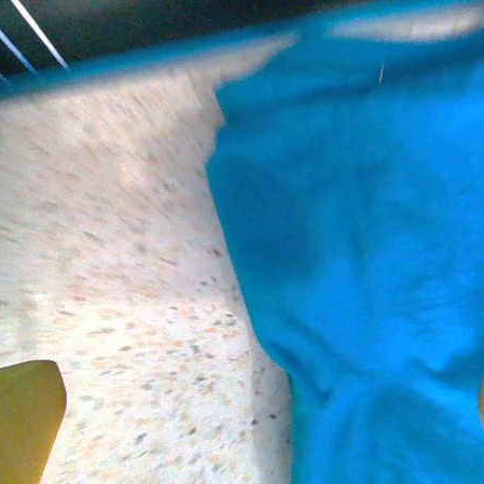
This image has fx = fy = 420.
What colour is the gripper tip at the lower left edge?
The gripper tip is a dark yellow.
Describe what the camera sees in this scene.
A large piece of bright blue fabric, possibly a garment, fills the right side of the view, over a pale speckled surface. A dark area runs along the top with a few thin light lines at the left, and yellowish gripper tips show at the lower left and right edges. The picture is somewhat blurry.
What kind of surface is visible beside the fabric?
A pale, speckled surface
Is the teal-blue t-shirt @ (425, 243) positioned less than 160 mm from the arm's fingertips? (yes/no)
yes
